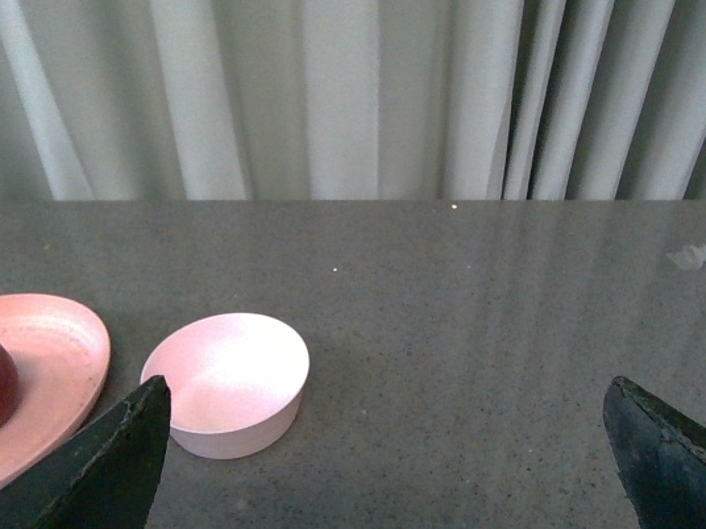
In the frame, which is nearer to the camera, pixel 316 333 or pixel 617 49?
pixel 316 333

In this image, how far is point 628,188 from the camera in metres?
0.735

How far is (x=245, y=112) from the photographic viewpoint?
0.673 metres

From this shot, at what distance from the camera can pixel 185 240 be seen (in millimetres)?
628

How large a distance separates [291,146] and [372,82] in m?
0.141

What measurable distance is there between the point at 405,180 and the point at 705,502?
2.112 feet

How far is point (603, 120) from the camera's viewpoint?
650mm

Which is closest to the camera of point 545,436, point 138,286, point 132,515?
point 132,515

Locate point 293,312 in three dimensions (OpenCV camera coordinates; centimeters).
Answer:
(-5.7, 4.6, 50.2)

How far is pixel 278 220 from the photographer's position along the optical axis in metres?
0.674

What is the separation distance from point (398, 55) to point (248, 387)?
0.417 m

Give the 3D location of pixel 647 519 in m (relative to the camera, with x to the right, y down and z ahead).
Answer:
(0.050, 0.043, 0.088)

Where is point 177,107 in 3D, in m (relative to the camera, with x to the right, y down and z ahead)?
(-0.217, -0.194, 0.644)

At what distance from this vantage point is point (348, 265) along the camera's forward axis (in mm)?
577

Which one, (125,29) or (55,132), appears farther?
(55,132)

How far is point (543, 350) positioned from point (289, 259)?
0.282 meters

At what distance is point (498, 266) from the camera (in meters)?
0.576

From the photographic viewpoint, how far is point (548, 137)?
0.660 meters

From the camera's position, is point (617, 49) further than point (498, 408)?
Yes

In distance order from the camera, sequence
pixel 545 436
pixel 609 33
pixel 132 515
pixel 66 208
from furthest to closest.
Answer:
pixel 66 208, pixel 609 33, pixel 545 436, pixel 132 515

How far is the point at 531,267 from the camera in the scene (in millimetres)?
574

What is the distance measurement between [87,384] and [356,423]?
0.704 ft

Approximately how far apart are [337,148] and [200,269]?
23.6 cm
